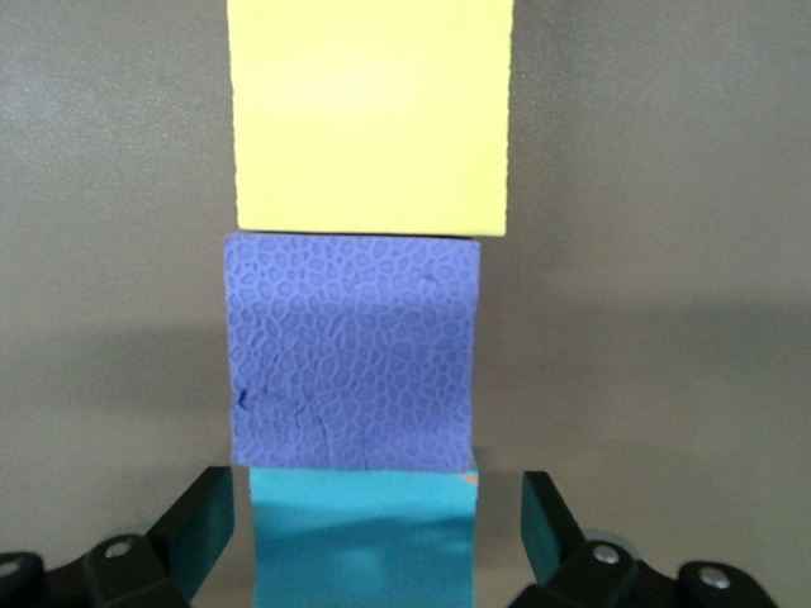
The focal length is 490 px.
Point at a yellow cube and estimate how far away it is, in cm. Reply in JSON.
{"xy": [370, 101], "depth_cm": 11.5}
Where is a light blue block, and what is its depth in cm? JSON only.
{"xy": [347, 538], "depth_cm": 13.1}
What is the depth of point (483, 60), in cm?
11.2
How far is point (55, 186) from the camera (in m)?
0.170
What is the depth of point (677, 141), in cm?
16.3
